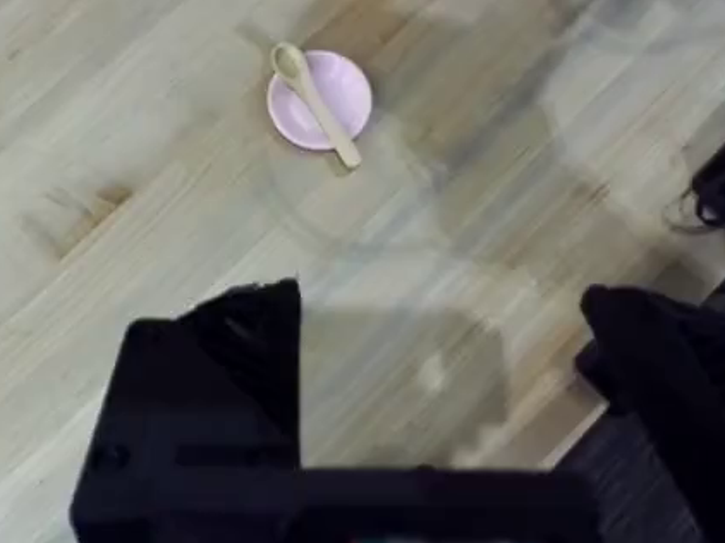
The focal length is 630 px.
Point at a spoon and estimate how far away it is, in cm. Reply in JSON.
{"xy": [286, 59], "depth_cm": 48.3}
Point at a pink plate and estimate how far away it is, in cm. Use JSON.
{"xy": [339, 78], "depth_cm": 48.1}
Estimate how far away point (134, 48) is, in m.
0.484
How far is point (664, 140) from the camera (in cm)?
49.3
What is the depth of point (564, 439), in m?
0.455
